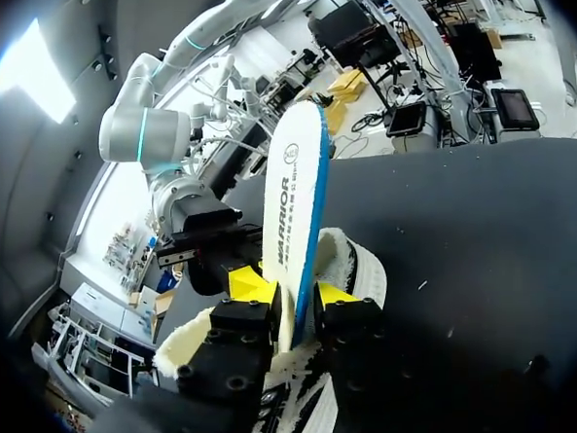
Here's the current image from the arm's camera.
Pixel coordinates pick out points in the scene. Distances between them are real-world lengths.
- pixel 255,73 to pixel 450,252 dist: 609.0 centimetres
- distance pixel 348,180 to pixel 323,136: 17.4 centimetres
- pixel 148,209 vs pixel 450,252 nearer: Pixel 450,252
- farthest of pixel 323,136 and pixel 255,73: Pixel 255,73
